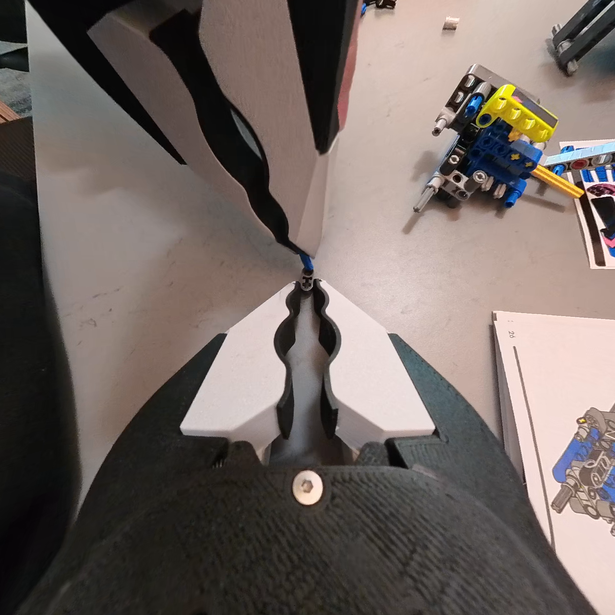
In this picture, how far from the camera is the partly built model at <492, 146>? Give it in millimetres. roughly 133 millimetres
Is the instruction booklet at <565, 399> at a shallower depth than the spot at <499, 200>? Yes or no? yes
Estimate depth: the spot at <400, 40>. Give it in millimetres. roughly 200 millimetres
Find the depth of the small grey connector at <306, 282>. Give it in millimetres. roughly 150 millimetres
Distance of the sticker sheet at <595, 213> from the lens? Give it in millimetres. roughly 144 millimetres
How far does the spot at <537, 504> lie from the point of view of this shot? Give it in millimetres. roughly 103 millimetres
